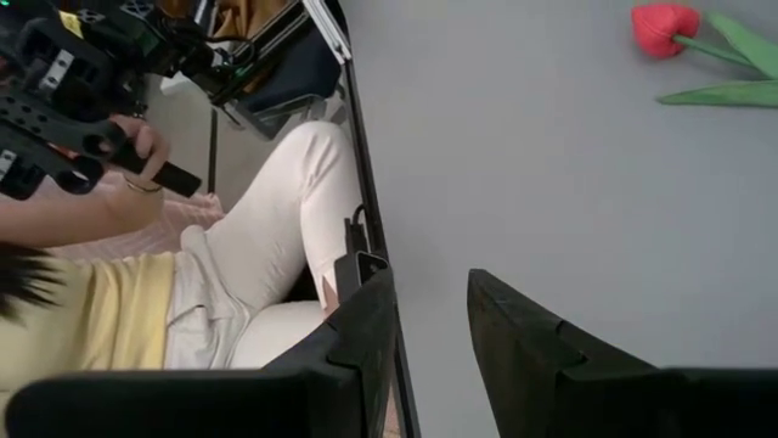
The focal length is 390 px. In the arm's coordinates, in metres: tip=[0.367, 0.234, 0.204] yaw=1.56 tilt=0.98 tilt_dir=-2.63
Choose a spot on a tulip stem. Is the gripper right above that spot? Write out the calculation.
Tulip stem: at (695, 44)
Going straight down, the gripper lands at: (589, 354)
Error right in the picture ≈ 0.109 m
Error up in the picture ≈ 0.192 m
Picture right, in the arm's axes = (cos(yaw), sin(yaw)) = (cos(1.56), sin(1.56)) = (0.011, 1.000)
Picture up, in the arm's axes = (-sin(yaw), cos(yaw)) = (-1.000, 0.011)
Move = error right × picture right + error up × picture up = 0.109 × (0.011, 1.000) + 0.192 × (-1.000, 0.011) = (-0.191, 0.111) m
Goal = tip + move = (0.367, 0.234) + (-0.191, 0.111) = (0.176, 0.345) m
Length of the move = √((-0.191)² + 0.111²) = 0.221 m
Lined up (within 0.02 m)? 0.221 ≥ 0.02, so no
